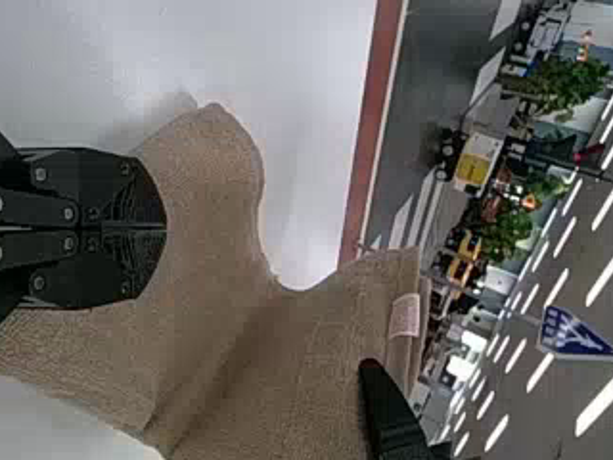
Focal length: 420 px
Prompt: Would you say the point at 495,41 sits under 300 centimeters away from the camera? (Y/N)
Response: N

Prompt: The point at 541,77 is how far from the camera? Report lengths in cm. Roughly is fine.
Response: 792 centimeters

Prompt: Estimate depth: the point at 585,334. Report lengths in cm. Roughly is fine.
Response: 295 centimeters

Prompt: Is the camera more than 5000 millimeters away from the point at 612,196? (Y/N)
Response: Y

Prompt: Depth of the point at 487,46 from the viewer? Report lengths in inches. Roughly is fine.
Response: 231 inches

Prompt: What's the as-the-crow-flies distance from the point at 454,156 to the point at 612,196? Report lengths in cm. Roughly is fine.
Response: 428 centimeters

